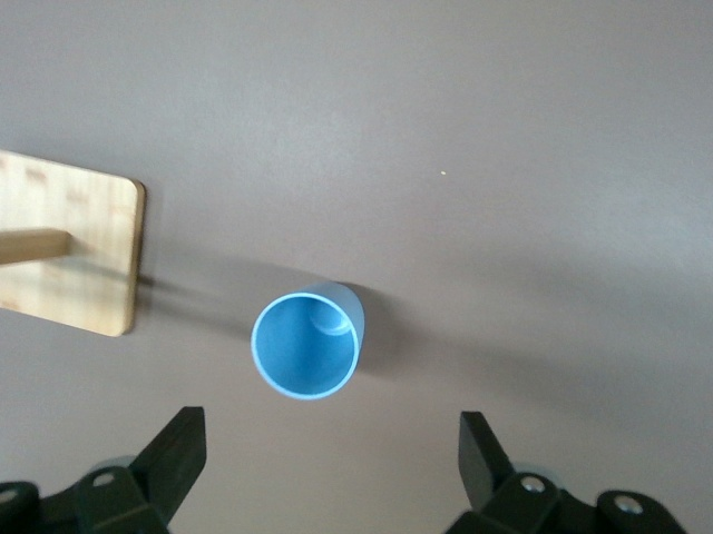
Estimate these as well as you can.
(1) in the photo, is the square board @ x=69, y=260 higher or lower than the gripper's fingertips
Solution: higher
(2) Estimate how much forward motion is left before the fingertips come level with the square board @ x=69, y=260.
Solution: approx. 268 millimeters
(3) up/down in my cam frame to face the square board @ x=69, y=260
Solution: up
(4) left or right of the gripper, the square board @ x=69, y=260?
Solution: left
